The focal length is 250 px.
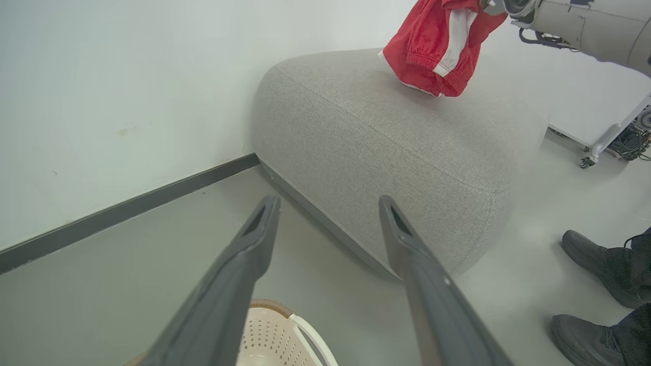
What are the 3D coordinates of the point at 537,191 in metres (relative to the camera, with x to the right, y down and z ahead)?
(0.900, -0.009, 1.029)

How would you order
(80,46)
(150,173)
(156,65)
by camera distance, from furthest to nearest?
(150,173), (156,65), (80,46)

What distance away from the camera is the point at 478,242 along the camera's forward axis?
14.72 inches

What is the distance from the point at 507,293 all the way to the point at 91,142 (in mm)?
969

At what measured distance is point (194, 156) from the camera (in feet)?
1.919

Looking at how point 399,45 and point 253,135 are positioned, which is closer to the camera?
point 399,45

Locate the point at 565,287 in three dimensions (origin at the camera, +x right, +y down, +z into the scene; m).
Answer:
(0.683, 0.268, 0.675)

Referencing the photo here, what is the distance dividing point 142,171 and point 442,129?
59.4cm

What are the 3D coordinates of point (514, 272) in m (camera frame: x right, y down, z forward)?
(0.533, 0.221, 0.682)

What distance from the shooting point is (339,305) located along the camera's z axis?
1.681 ft

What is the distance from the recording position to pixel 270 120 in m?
0.532

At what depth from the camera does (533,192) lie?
1.012m

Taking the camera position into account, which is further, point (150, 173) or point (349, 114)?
point (150, 173)

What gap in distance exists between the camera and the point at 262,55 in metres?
0.555

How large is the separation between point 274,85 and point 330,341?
51.6 centimetres

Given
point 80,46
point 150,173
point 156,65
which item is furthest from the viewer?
point 150,173

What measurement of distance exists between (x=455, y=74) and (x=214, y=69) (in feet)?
1.489

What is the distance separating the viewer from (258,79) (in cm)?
58.4

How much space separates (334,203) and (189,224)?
1.138 feet

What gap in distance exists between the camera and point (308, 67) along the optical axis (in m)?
0.505

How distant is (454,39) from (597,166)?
68.36 inches

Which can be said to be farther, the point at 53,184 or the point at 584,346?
the point at 584,346

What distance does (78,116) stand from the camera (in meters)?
0.376
